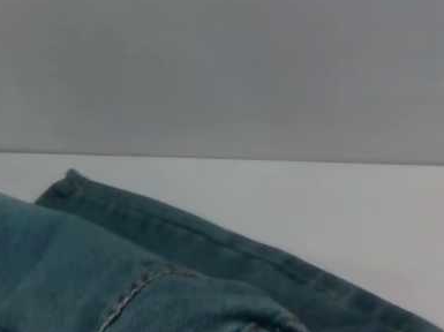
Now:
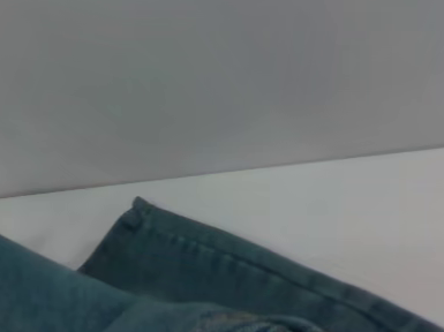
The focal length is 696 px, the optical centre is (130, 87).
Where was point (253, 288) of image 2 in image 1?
[175, 250]
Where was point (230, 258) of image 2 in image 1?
[158, 221]
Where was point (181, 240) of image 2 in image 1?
[113, 204]
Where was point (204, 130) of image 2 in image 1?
[151, 103]
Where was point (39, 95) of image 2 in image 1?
out of view
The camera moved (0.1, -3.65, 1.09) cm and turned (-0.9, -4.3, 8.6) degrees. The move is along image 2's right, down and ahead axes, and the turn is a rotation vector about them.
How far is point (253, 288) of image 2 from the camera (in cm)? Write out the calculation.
Same point in image 1: (175, 250)
Lens distortion: small
Corrected for the turn = (175, 250) rotated by (0.9, 4.3, -8.6) degrees = (251, 227)
Shift in y = 227 - 288 = -61 px
Pixels from centre = 227 - 87 = 140 px
Depth = (focal length * move down - pixels from centre * move ahead) / shift = (696 * (-3.65) - 140 * 1.09) / (-61) = (-2540.4 - 152.6) / (-61) = -2693 / (-61) = 44.1 cm
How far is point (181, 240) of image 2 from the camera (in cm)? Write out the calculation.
Same point in image 1: (113, 204)
Lens distortion: small
Corrected for the turn = (113, 204) rotated by (0.9, 4.3, -8.6) degrees = (182, 190)
Shift in y = 190 - 240 = -50 px
Pixels from centre = 190 - 87 = 103 px
Depth = (focal length * move down - pixels from centre * move ahead) / shift = (696 * (-3.65) - 103 * 1.09) / (-50) = (-2540.4 - 112.27) / (-50) = -2652.67 / (-50) = 53.1 cm
